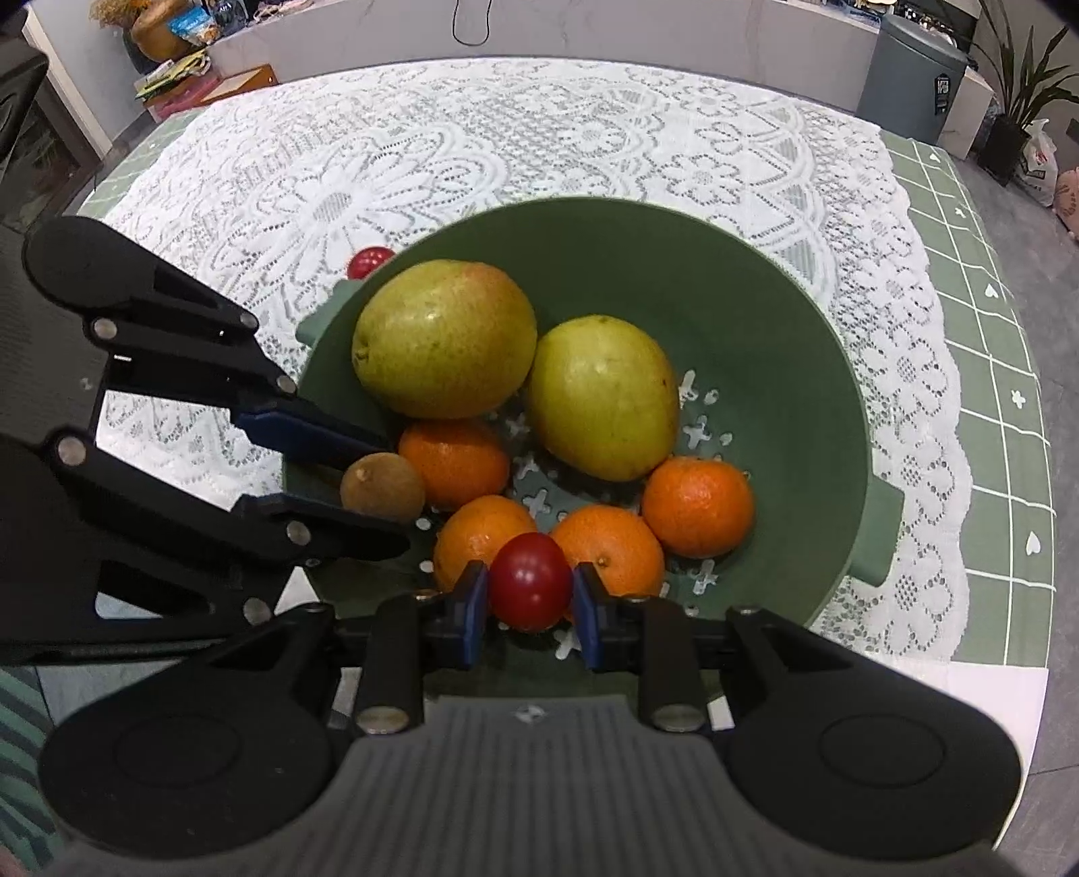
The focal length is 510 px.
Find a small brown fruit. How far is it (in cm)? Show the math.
Position in the image: (382, 486)
Endpoints: (343, 475), (425, 494)
Apparent span = sqrt((425 - 343)^2 + (494 - 475)^2) = 84 px
Actual span: about 2.8 cm
Distance = focal length * actual span / apparent span = 510 * 2.8 / 84 = 17.0 cm
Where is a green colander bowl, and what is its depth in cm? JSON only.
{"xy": [775, 303], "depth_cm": 17.3}
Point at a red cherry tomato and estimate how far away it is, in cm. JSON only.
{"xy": [530, 579], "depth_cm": 14.4}
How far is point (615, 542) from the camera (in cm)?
17.6
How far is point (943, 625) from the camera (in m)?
0.18
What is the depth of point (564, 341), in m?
0.19
